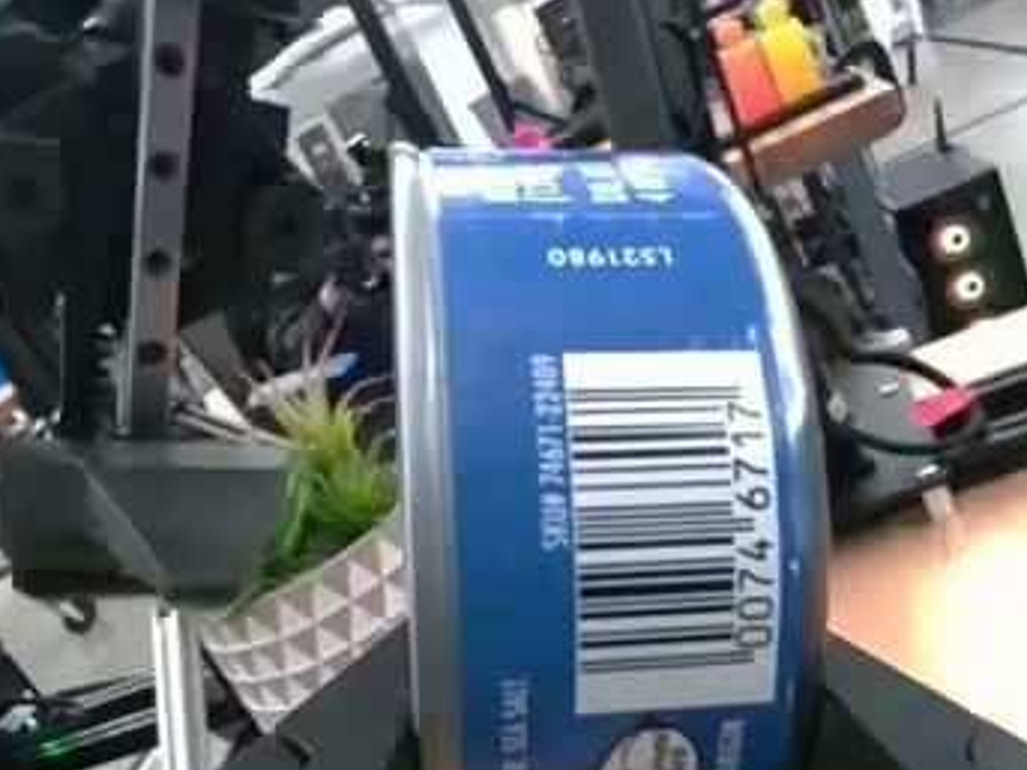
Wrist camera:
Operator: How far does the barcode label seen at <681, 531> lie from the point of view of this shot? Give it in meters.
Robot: Close to 0.077 m.
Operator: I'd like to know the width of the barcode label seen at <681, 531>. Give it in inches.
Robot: It measures about 0.7 in.
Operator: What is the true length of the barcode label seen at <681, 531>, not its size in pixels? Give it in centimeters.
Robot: Around 2.9 cm long.
